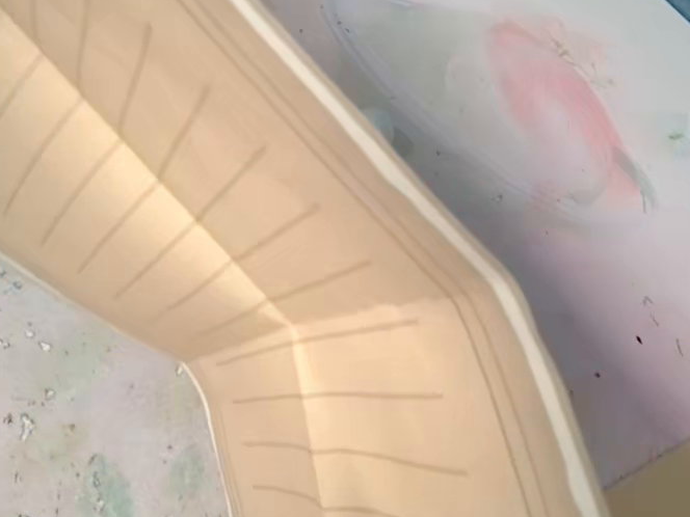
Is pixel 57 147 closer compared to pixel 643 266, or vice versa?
pixel 57 147

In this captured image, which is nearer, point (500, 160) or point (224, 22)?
point (224, 22)

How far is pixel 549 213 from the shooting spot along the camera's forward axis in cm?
43.8

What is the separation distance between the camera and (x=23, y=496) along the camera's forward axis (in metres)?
0.33

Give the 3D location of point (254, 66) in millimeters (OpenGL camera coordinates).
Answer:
(-13, 27, -105)

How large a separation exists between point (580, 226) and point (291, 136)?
0.36 meters

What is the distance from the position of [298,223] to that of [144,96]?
0.128 ft

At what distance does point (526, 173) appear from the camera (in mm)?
451

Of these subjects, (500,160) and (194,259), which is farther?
(500,160)

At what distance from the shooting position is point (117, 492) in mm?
330

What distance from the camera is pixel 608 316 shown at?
1.333 ft

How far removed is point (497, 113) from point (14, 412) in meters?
0.32

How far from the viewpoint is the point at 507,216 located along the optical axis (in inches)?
17.02

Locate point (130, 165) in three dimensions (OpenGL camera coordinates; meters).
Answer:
(-0.051, 0.022, -0.178)

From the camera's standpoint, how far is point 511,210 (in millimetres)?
435

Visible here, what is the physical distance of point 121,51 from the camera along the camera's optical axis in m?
0.13

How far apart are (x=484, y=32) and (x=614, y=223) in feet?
0.57
